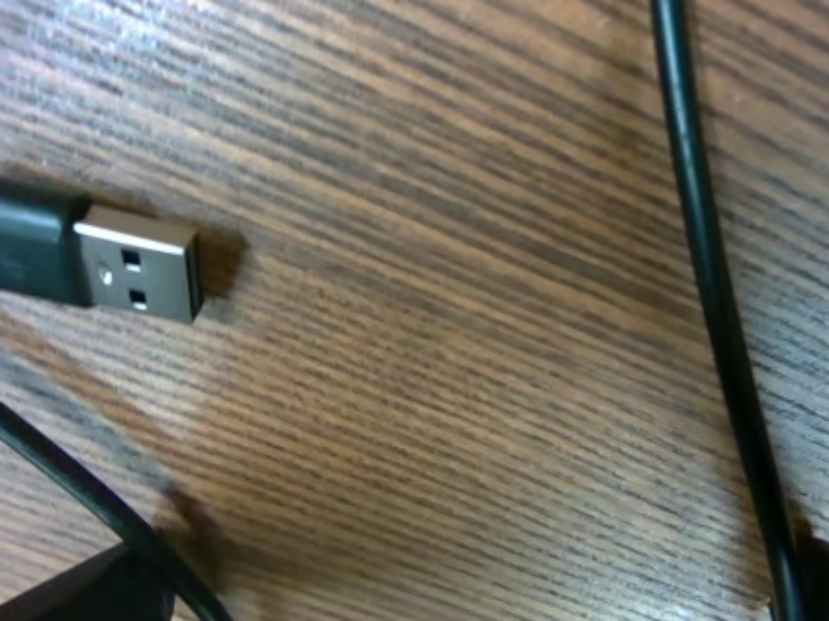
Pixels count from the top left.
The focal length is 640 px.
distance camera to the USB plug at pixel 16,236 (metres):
0.072
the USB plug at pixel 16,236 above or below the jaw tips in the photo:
above
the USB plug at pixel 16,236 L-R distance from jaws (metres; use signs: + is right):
-0.054
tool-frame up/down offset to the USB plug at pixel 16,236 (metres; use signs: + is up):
+0.051
